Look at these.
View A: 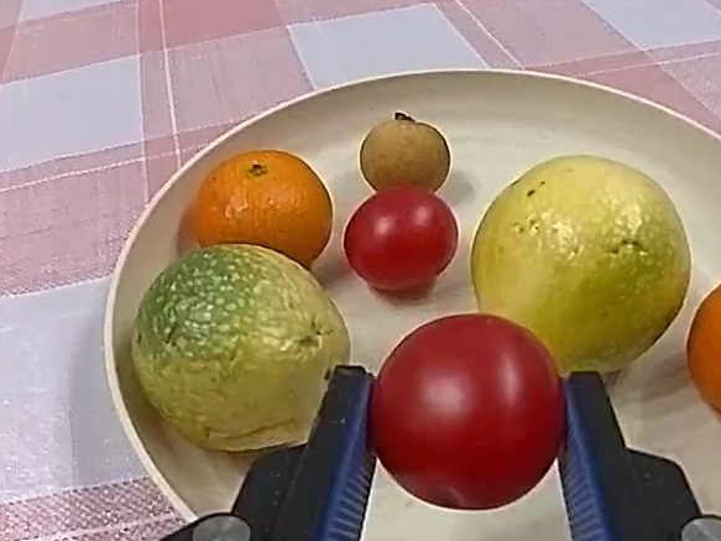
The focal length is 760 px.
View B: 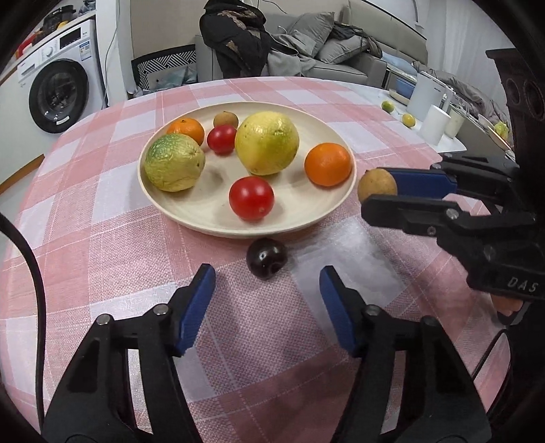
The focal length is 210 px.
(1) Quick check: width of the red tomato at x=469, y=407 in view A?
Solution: 2.9cm
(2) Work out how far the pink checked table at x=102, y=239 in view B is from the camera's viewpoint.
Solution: 13.1cm
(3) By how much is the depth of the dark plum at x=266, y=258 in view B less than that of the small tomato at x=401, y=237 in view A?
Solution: 8.5cm
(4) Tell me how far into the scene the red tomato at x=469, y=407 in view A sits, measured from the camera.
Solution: 10.6cm
